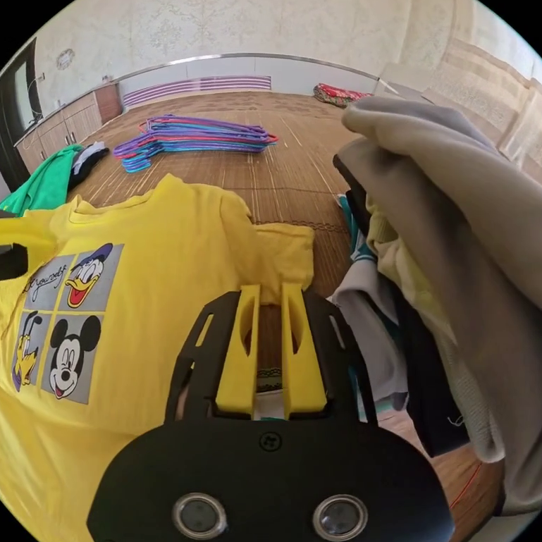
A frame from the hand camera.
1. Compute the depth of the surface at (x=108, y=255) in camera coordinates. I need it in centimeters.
19.0 cm
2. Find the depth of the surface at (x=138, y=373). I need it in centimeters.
12.8 cm
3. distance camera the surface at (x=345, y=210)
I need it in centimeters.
27.9 cm
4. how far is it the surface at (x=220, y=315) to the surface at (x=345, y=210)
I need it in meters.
0.258 m
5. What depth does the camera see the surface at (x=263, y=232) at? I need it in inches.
9.1 in
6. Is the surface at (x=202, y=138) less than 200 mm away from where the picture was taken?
No
